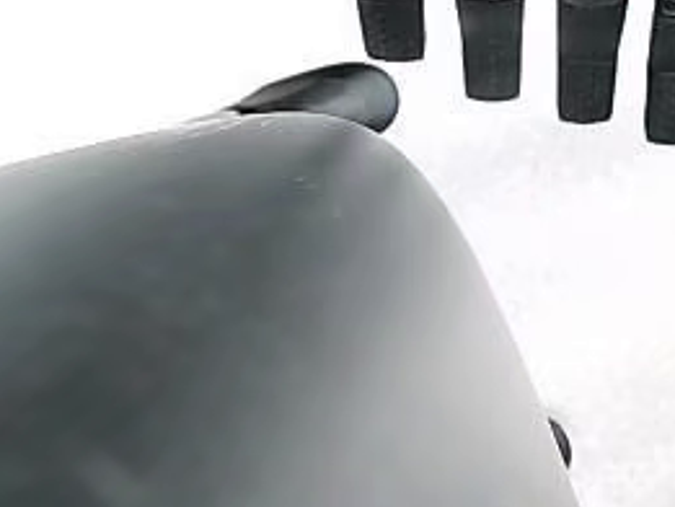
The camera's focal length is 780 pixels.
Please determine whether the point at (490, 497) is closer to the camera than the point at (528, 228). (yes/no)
Yes.
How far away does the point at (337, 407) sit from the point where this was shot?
Roughly 98 mm.
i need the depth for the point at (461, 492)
Roughly 104 mm.
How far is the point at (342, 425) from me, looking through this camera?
Roughly 97 mm.
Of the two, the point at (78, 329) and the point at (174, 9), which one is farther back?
The point at (174, 9).
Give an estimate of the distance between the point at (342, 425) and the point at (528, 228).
Roughly 527 mm.
